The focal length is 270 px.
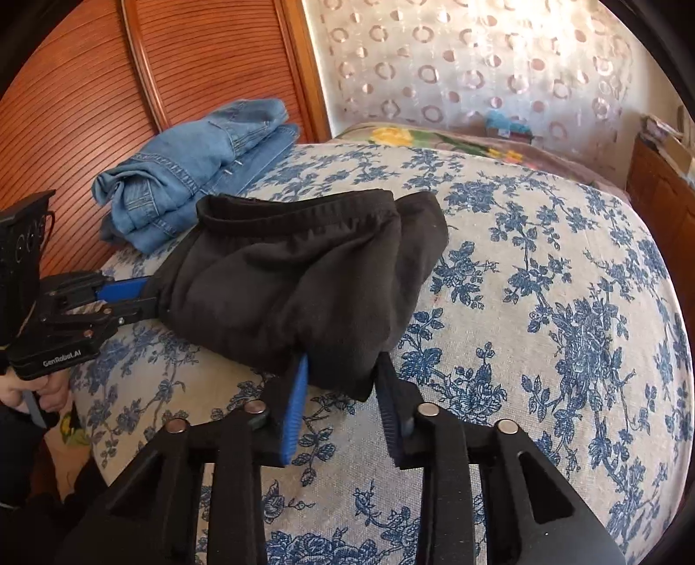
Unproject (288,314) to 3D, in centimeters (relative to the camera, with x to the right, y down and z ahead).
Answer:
(-2.4, 1.3, 12.3)

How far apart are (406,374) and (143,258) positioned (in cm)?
31.6

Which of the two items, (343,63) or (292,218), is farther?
(343,63)

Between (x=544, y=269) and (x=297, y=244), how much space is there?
0.563 ft

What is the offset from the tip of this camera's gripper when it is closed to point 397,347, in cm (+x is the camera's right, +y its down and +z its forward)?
(2.9, -0.5, 0.9)

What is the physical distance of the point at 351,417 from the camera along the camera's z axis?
4.63 inches

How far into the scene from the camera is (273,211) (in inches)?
6.77

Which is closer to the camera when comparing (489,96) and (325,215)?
(325,215)

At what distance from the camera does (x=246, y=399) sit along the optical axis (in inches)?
5.19

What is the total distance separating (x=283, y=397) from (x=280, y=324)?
44 mm

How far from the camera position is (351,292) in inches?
4.82

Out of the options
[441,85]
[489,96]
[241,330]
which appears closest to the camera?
[241,330]

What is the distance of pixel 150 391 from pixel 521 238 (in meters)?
0.30

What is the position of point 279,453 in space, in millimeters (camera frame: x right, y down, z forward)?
(-16, 45, 61)

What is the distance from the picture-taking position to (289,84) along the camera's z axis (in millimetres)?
958

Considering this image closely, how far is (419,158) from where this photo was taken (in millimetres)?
293

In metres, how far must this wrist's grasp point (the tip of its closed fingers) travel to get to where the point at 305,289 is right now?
0.04

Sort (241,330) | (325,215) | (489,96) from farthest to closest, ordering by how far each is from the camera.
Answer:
(489,96) > (325,215) > (241,330)

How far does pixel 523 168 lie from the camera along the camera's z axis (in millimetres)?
247

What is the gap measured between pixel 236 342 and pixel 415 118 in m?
2.09

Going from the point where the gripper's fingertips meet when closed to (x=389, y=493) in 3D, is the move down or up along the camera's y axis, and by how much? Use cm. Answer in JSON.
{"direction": "down", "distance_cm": 5.3}

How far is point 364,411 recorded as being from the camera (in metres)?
0.12

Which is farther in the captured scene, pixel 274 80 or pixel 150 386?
pixel 274 80

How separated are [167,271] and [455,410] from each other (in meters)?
0.22

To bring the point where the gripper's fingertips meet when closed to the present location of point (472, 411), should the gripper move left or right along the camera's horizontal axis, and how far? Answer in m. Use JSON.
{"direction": "right", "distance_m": 0.062}

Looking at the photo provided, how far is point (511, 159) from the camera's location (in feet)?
2.76

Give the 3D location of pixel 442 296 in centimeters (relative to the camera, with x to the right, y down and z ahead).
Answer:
(6.2, 0.5, 15.5)
